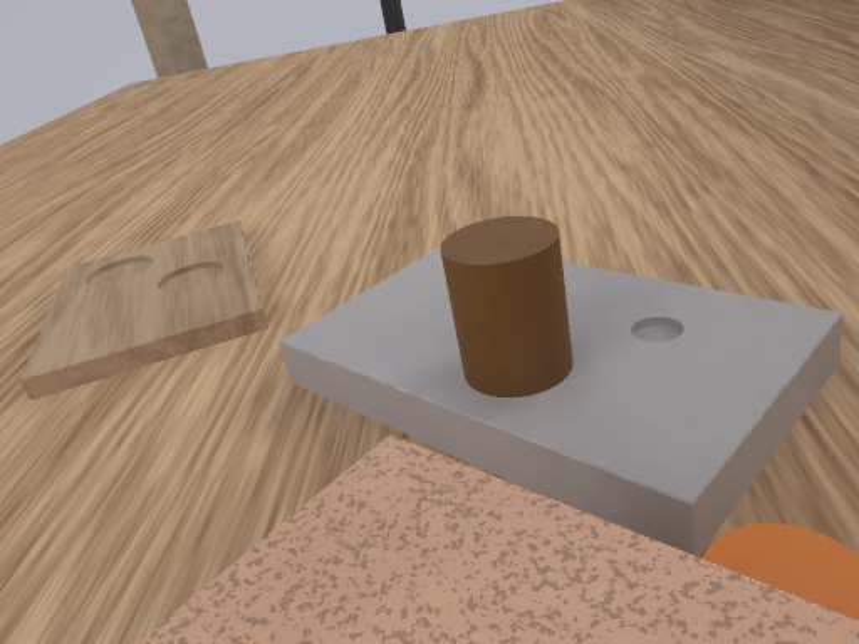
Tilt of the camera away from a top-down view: 62 deg
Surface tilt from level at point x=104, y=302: 0 deg
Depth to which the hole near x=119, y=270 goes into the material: 0.4 cm
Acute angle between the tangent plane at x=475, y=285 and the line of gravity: 0 deg
